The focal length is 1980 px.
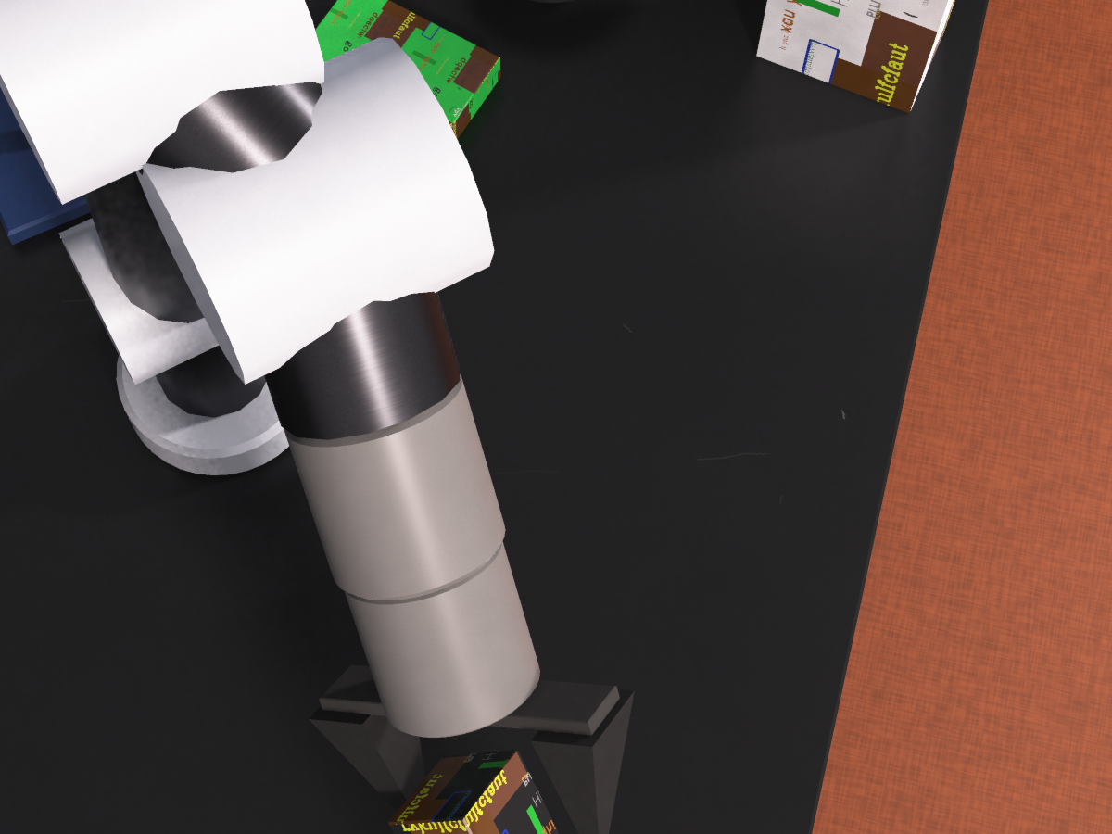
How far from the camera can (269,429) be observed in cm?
110.9

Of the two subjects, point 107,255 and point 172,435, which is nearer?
point 107,255

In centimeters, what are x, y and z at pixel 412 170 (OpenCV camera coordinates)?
(-4.5, -7.8, 62.7)

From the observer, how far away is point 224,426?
1.109 m

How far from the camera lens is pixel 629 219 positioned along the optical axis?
3.941ft

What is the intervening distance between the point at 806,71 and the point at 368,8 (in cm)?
27.6

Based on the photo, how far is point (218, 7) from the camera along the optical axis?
23.42 inches

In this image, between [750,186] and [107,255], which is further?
[750,186]

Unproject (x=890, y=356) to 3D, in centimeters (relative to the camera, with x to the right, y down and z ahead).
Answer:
(19.8, -3.6, 116.9)

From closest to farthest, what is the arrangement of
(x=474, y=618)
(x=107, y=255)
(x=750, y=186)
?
(x=474, y=618), (x=107, y=255), (x=750, y=186)

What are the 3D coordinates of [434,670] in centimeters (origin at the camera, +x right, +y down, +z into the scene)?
(-4.3, 9.0, 70.1)

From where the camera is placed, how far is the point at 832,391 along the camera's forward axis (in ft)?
3.806

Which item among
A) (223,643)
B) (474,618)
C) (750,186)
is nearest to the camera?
(474,618)

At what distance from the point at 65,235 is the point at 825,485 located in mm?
447

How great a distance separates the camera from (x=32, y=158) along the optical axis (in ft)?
3.919

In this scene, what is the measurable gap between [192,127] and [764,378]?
23.72 inches

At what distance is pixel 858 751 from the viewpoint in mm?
1857

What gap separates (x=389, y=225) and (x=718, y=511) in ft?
1.755

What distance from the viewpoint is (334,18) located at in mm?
1224

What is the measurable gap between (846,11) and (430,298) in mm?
579

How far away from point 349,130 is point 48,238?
0.614 metres

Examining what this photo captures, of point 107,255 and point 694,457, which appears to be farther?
point 694,457

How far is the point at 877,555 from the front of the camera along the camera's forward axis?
1931 mm
